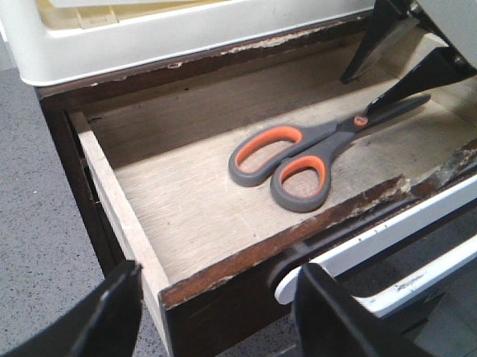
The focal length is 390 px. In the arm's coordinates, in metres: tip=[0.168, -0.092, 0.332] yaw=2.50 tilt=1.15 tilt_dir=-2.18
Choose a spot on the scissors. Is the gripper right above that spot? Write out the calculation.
Scissors: pixel (313, 150)
Where the gripper would land: below the picture
Error right in the picture ~ 0.069 m
Error up in the picture ~ 0.174 m
Picture right, in the arm's axes = (cos(yaw), sin(yaw)) = (cos(2.50), sin(2.50)) = (-0.801, 0.598)
Picture up, in the arm's axes = (-sin(yaw), cos(yaw)) = (-0.598, -0.801)
Move = error right * picture right + error up * picture up = 0.069 * (-0.801, 0.598) + 0.174 * (-0.598, -0.801) = (-0.159, -0.098) m
Target = tip + move = (0.168, -0.092) + (-0.159, -0.098) = (0.009, -0.190) m
Distance to move = sqrt((-0.159)**2 + (-0.098)**2) = 0.187 m
Lined up (within 0.02 m)? 0.187 >= 0.02, so no
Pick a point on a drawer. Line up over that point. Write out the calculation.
Drawer: pixel (209, 238)
Where the gripper would land: below the picture
Error right in the picture ~ -0.010 m
Error up in the picture ~ 0.096 m
Picture right, in the arm's axes = (cos(yaw), sin(yaw)) = (cos(2.50), sin(2.50)) = (-0.801, 0.598)
Picture up, in the arm's axes = (-sin(yaw), cos(yaw)) = (-0.598, -0.801)
Move = error right * picture right + error up * picture up = -0.010 * (-0.801, 0.598) + 0.096 * (-0.598, -0.801) = (-0.049, -0.083) m
Target = tip + move = (0.168, -0.092) + (-0.049, -0.083) = (0.119, -0.175) m
Distance to move = sqrt((-0.049)**2 + (-0.083)**2) = 0.096 m
Lined up before moving (within 0.02 m)? 0.096 >= 0.02, so no
